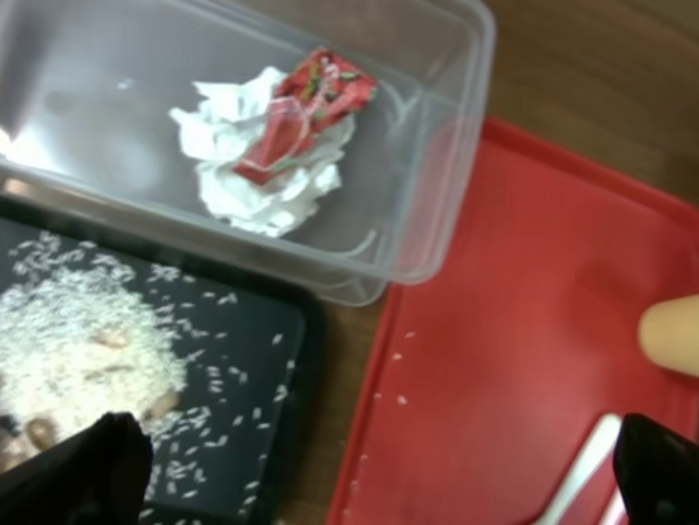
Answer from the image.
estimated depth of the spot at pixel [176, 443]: 323 mm.
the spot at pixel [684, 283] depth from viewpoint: 430 mm.
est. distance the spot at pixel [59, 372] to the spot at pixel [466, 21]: 339 mm.
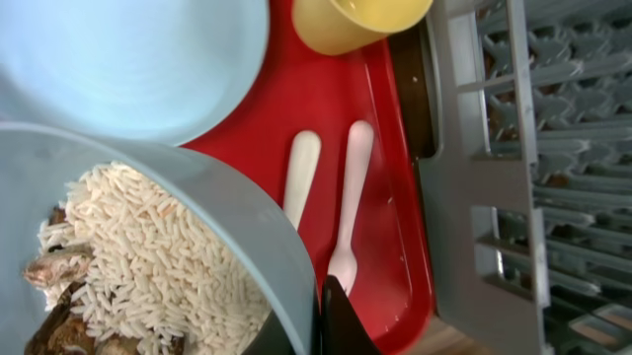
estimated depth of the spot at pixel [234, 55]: 225 mm.
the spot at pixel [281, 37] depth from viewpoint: 241 mm.
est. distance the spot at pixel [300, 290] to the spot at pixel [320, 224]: 181 mm.
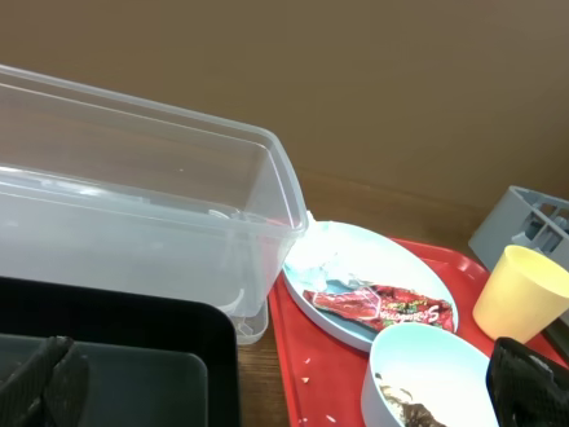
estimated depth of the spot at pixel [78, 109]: 384 mm.
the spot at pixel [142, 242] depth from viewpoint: 266 mm.
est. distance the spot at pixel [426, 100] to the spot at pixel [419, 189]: 159 mm.
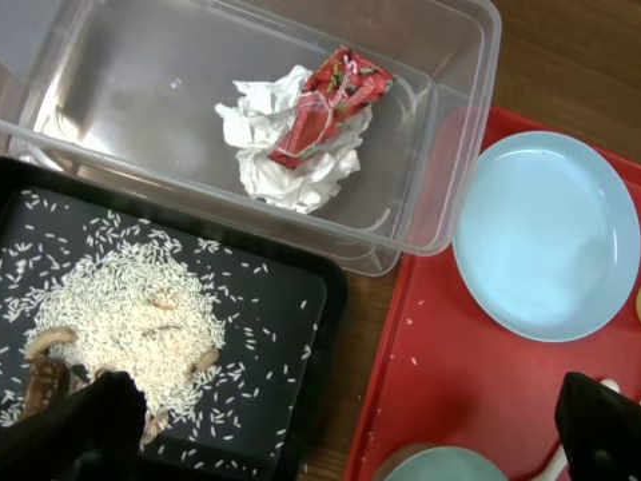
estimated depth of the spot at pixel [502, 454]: 351 mm.
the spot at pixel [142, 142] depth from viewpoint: 346 mm.
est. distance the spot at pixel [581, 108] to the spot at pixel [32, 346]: 510 mm.
